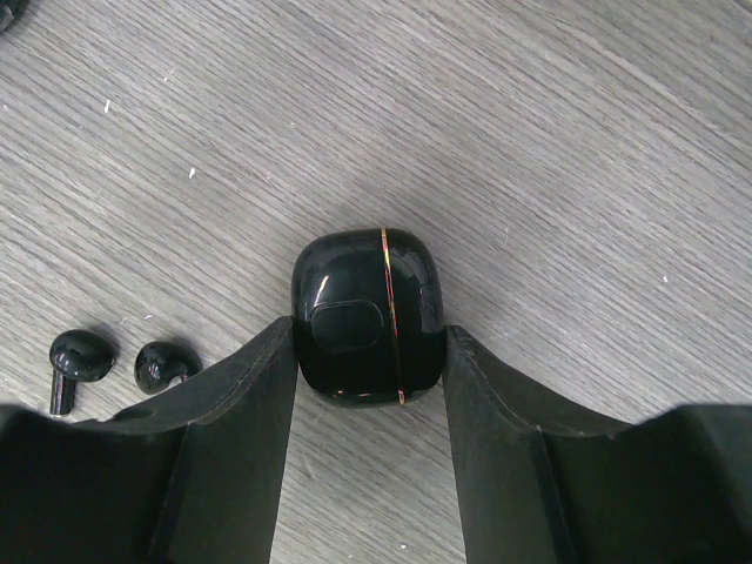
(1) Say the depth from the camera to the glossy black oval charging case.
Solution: 5.1 inches
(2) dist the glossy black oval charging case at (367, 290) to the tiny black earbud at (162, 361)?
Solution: 2.7 inches
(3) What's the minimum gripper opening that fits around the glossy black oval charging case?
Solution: 1.7 inches
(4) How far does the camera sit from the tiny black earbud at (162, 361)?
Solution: 5.6 inches
